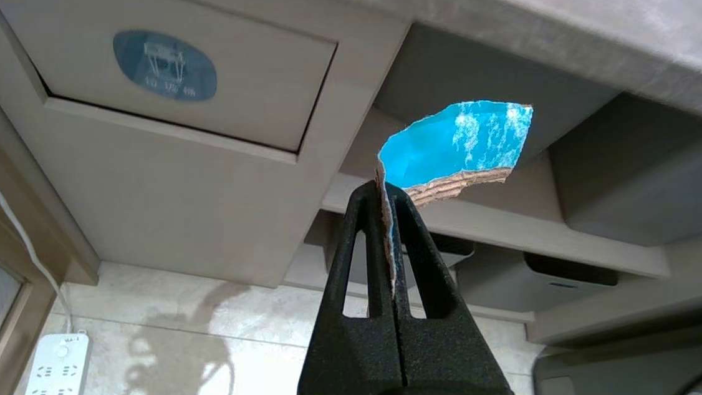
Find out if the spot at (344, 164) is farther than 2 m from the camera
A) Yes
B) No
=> B)
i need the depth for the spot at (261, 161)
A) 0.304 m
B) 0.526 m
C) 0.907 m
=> B)
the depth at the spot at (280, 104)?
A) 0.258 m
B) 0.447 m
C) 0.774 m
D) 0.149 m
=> B)
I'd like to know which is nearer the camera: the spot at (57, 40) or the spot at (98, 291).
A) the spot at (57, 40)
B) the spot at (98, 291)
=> A)
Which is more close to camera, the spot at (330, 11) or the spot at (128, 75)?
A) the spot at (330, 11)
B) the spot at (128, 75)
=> A)
